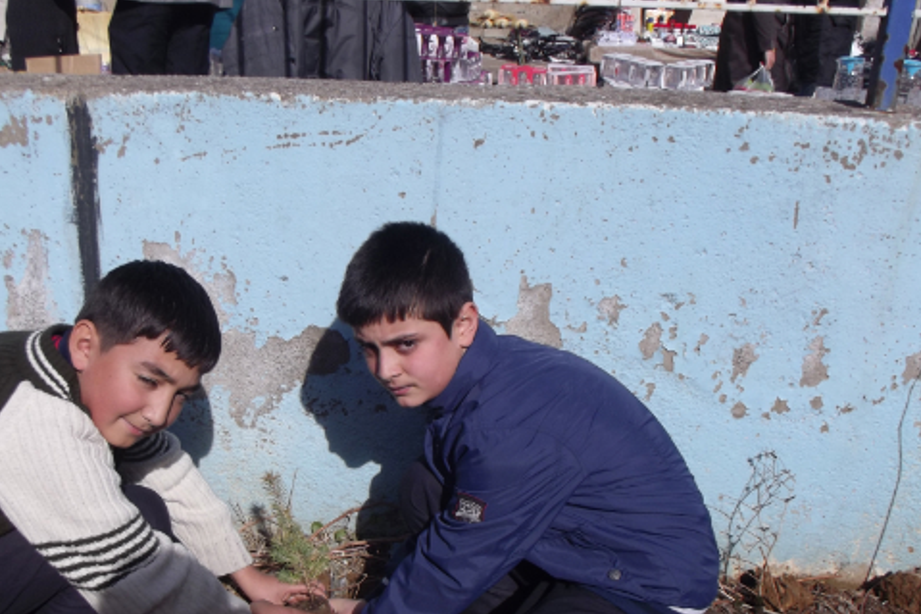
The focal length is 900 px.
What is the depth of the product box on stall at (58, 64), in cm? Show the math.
Opposite edges: (25, 64), (101, 64)
True size: about 30.1 cm
Apparent size = 101 - 25 = 76 px
Depth = focal length * true size / apparent size = 900 * 30.1 / 76 = 356.4 cm
